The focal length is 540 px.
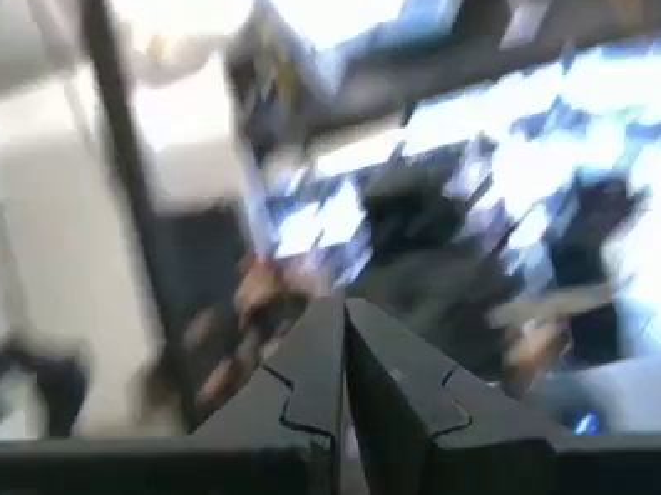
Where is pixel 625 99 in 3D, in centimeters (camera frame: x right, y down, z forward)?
(204.9, -103.6, 385.8)

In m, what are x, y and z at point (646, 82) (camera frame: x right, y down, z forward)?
(2.183, -1.143, 3.825)

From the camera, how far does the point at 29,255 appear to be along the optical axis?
381.3 centimetres

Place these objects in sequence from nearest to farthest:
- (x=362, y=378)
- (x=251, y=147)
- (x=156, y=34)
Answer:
(x=362, y=378) → (x=156, y=34) → (x=251, y=147)

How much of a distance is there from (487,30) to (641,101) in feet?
3.828

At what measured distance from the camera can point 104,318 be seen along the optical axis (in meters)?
3.779

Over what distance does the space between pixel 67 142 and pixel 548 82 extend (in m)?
3.467

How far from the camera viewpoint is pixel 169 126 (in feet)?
12.794

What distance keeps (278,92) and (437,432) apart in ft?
13.955

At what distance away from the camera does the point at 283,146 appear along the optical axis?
412.6cm

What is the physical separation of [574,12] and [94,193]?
11.945 feet

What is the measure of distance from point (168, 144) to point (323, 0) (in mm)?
1518

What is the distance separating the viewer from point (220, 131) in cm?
389.0

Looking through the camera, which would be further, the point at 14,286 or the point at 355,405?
the point at 14,286

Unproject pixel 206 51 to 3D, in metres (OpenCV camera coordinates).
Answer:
(-0.860, -1.363, 3.693)

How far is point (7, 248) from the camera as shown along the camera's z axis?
379.2 centimetres

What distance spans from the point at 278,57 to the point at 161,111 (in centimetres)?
97.5

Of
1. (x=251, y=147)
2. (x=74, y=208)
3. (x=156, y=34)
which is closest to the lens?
(x=156, y=34)

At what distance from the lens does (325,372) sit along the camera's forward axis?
73 millimetres

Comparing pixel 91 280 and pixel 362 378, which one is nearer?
pixel 362 378

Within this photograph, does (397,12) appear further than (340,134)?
No

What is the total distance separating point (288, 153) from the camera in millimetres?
4126

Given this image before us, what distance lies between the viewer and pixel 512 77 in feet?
13.145
